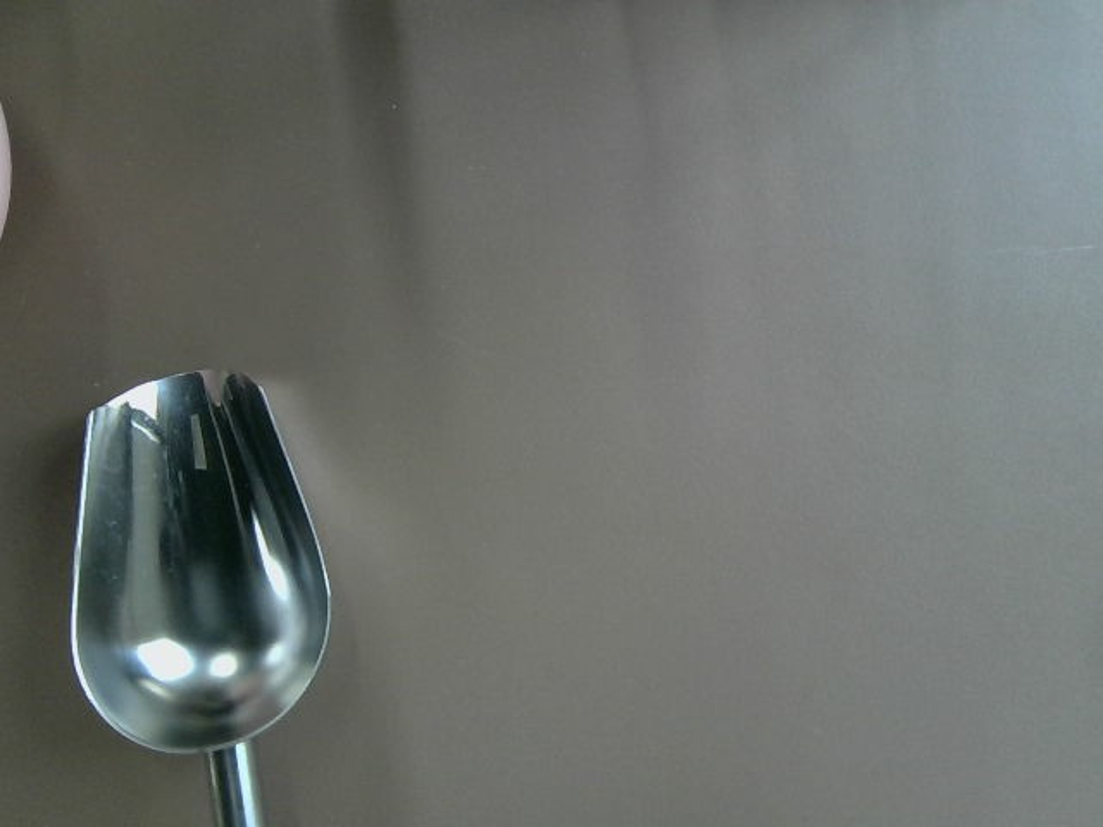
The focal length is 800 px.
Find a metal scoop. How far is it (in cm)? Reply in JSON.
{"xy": [200, 590], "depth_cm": 31.0}
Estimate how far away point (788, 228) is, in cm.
35.5
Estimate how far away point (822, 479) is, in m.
0.359
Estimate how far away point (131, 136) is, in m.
0.331
